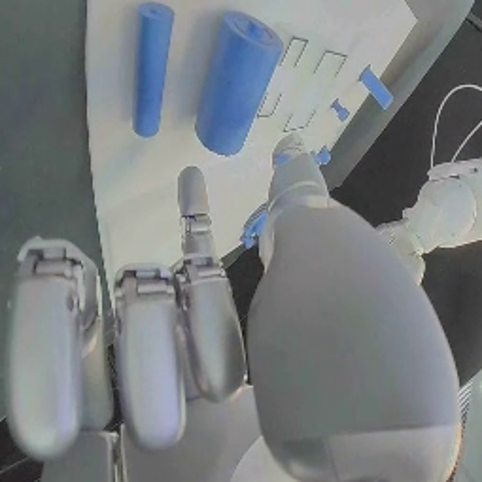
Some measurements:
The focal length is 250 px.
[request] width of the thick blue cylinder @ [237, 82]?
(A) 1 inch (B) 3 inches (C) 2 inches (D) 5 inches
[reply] (A) 1 inch
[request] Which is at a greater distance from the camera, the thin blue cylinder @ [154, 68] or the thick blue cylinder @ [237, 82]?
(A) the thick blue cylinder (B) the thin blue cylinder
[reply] (A) the thick blue cylinder
